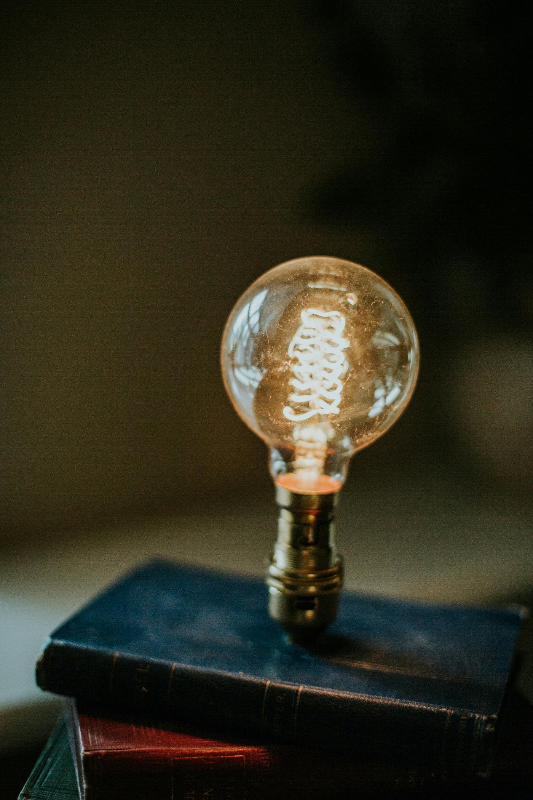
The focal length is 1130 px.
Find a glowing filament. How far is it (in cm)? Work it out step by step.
Position in the image: (317, 364)
Edges: (308, 418), (324, 311)
Span in pixels = √((324 - 308)² + (418 - 311)²) = 108 px
Real span ≈ 5.1 cm
Distance = focal length × real span / span in pixels = 1130 × 5.1 / 108 = 53.4 cm
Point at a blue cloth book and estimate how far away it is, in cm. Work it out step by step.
Position in the image: (284, 680)
Edges: (49, 640), (500, 692)
Span in pixels = √((500 - 49)² + (692 - 640)²) = 454 px
Real span ≈ 20.8 cm
Distance = focal length × real span / span in pixels = 1130 × 20.8 / 454 = 51.8 cm
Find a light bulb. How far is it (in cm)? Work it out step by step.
Position in the image: (317, 406)
Edges: (295, 634), (327, 259)
Span in pixels = √((327 - 295)² + (634 - 259)²) = 376 px
Real span ≈ 17.8 cm
Distance = focal length × real span / span in pixels = 1130 × 17.8 / 376 = 53.5 cm
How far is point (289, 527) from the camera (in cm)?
54.0
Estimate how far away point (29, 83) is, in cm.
71.6
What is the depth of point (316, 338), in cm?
52.8
